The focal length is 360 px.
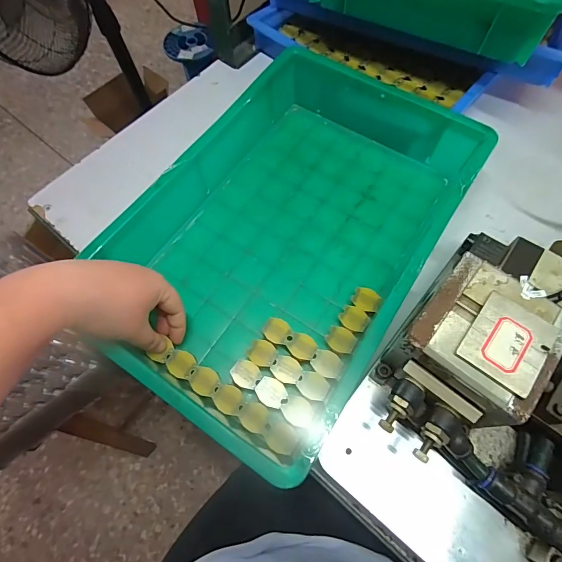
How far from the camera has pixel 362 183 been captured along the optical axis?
1.569 feet

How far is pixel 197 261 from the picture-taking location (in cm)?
43.4

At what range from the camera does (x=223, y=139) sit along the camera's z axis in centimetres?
43.5

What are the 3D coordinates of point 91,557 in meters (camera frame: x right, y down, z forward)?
(-0.488, 0.711, 0.921)

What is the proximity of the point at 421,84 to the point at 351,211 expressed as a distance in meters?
0.24

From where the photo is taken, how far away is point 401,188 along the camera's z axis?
1.541 ft

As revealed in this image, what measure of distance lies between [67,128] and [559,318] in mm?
1758

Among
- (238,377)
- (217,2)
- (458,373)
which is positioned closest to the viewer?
(458,373)

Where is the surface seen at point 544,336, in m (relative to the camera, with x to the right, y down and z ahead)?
(0.183, 0.038, 0.249)

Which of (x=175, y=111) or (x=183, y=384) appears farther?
(x=175, y=111)

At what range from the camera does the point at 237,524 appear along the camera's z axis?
40.2 cm

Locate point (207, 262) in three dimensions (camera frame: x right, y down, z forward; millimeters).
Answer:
(-89, -22, 433)

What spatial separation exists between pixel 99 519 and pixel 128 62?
1.20 meters

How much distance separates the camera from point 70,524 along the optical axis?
3.132ft

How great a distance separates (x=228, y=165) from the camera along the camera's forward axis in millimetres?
474

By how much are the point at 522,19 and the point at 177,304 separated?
0.47m

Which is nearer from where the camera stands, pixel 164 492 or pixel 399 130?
pixel 399 130

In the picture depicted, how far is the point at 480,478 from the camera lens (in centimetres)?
27.5

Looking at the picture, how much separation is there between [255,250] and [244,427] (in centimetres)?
20.1

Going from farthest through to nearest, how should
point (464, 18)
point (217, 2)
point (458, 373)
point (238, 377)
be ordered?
point (217, 2) > point (464, 18) > point (238, 377) > point (458, 373)

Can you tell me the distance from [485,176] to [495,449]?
1.167 ft

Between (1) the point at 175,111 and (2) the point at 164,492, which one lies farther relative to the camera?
(2) the point at 164,492

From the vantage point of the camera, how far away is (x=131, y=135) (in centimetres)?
51.8
